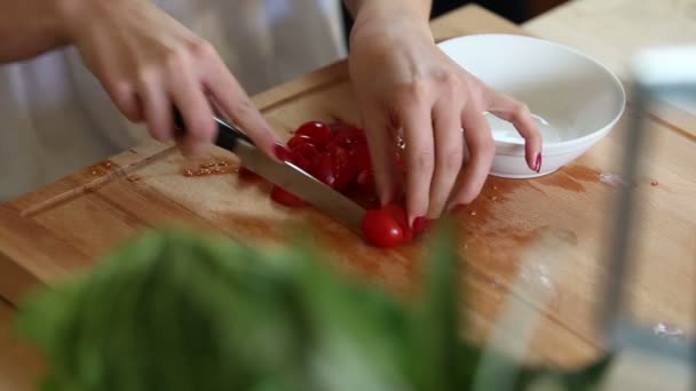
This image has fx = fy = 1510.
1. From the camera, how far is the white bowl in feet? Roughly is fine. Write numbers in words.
five feet
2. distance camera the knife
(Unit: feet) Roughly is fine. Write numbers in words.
four feet
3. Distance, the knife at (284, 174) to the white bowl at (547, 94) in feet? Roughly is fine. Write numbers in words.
one foot
